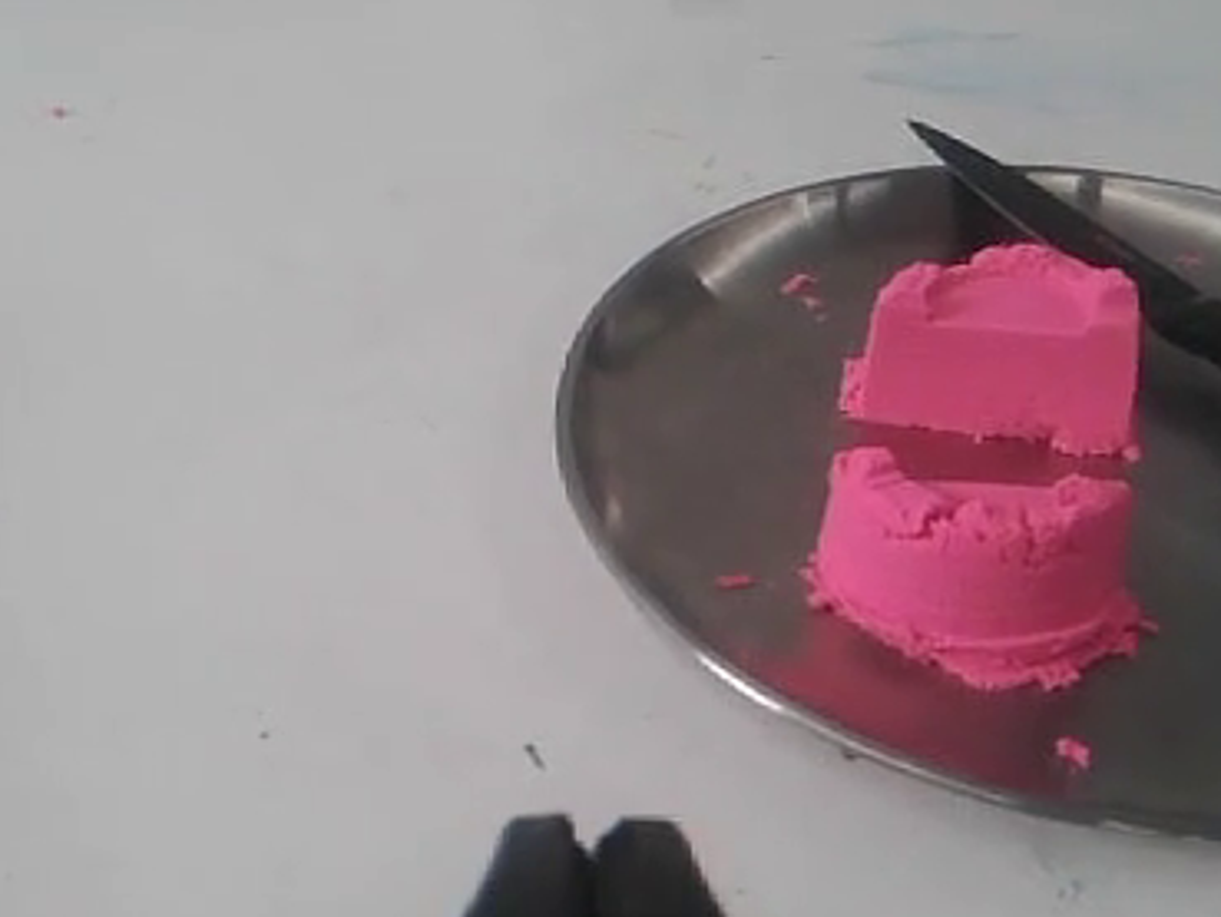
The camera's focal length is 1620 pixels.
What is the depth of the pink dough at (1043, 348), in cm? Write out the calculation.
Actual size ≈ 6.3 cm
Opposite edges: (872, 322), (1140, 364)
Size in pixels = sqrt((1140 - 872)^2 + (364 - 322)^2) = 271 px
Distance = focal length * actual size / size in pixels = 1620 * 6.3 / 271 = 37.7 cm
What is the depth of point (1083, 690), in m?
0.34
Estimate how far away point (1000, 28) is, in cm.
62.1
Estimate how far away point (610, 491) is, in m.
0.38
